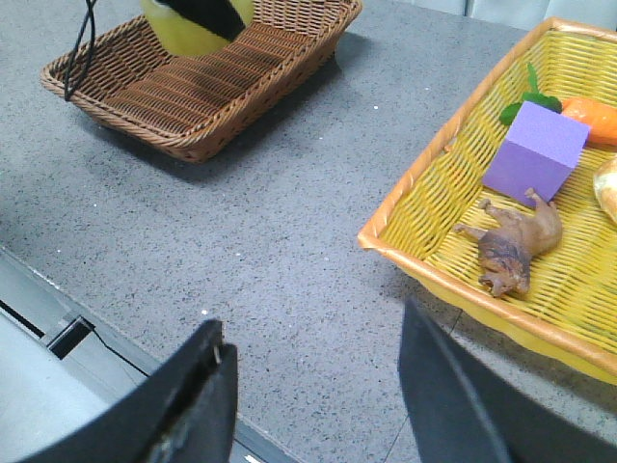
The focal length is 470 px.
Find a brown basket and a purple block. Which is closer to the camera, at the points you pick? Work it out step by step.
Brown basket: pixel (184, 92), depth ≈ 58.5 cm
Purple block: pixel (535, 149), depth ≈ 39.5 cm
Comparison: 39.5 < 58.5
Answer: purple block
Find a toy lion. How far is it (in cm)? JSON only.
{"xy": [516, 246], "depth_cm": 36.3}
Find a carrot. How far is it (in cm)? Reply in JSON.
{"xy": [593, 120], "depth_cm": 45.3}
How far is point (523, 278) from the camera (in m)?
0.353
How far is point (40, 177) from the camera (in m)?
0.515
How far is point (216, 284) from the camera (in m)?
0.409
